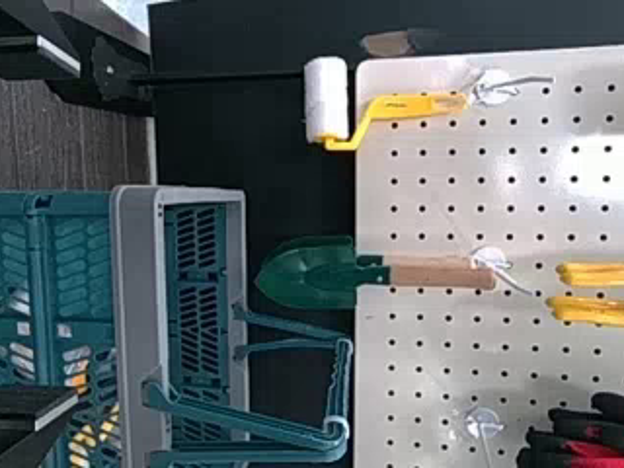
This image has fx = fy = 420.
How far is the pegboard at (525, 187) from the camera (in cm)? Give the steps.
Actual size ≈ 39.1 cm
Edges: (525, 53), (525, 431)
Apparent size = 431 − 53 = 378 px
Depth = focal length × actual size / apparent size = 420 × 39.1 / 378 = 43.4 cm
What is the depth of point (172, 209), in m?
0.446
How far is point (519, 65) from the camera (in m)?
0.422
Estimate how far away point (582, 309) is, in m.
0.317
